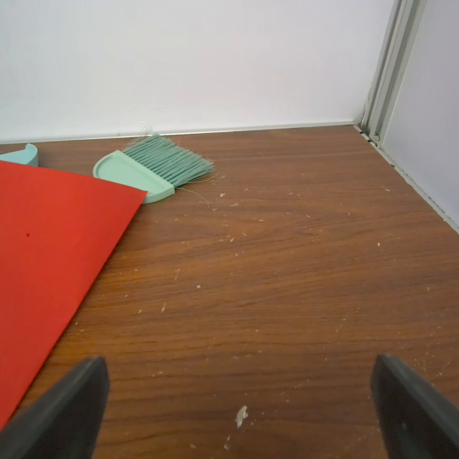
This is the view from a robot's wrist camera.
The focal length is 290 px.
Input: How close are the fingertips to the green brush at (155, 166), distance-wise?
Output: 0.314 m.
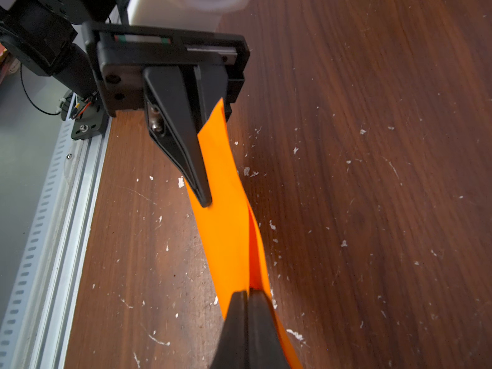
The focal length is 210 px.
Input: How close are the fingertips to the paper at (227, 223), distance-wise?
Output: 0.034 m.
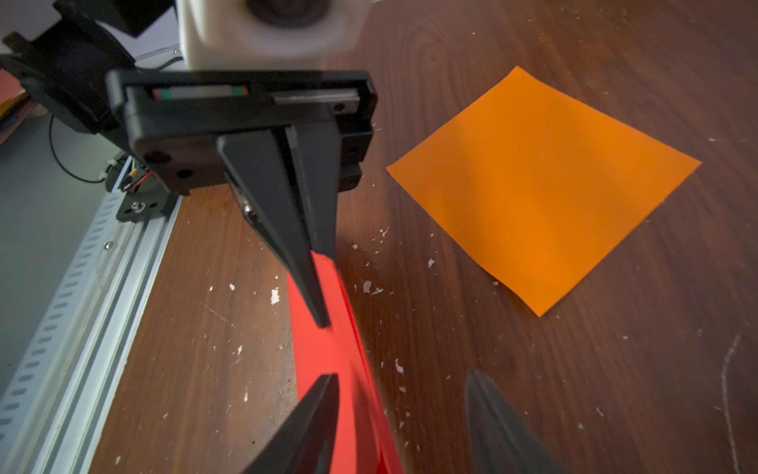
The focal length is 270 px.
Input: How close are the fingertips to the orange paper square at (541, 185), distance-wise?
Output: 0.221 m.
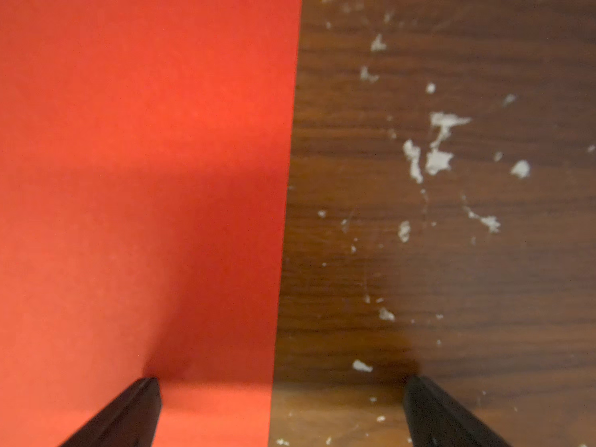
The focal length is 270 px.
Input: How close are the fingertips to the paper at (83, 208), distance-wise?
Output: 0.083 m.
